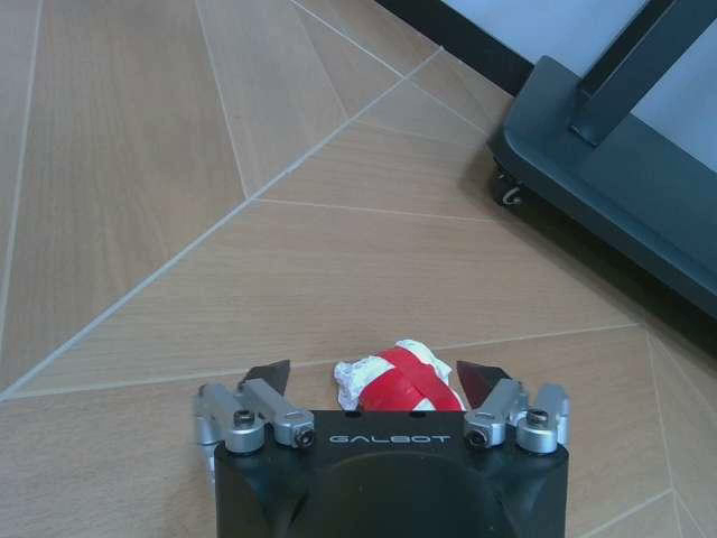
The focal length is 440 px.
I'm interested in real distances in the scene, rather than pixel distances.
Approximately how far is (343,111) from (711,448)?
0.479 meters

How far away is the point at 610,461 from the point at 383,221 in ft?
0.842

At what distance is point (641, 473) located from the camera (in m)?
0.330

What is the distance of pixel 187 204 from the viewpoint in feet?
0.978

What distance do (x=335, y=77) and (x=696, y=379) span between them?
0.515 meters

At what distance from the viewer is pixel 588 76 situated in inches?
24.86

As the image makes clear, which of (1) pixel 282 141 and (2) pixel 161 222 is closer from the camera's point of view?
(2) pixel 161 222

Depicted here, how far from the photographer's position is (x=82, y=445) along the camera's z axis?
0.189 metres

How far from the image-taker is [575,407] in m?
0.343

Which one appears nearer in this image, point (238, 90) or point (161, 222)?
point (161, 222)

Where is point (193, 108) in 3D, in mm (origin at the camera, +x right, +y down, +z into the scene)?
(-135, -138, 365)

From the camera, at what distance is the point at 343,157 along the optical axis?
41.9 centimetres

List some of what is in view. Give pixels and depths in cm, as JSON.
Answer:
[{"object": "crumpled red-and-white can", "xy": [397, 377], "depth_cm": 23.4}]

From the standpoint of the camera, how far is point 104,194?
273 millimetres

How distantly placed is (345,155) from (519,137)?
16.8 centimetres

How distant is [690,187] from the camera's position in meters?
0.566

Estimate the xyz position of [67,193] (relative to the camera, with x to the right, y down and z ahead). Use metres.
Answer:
(-0.173, -0.047, 0.262)
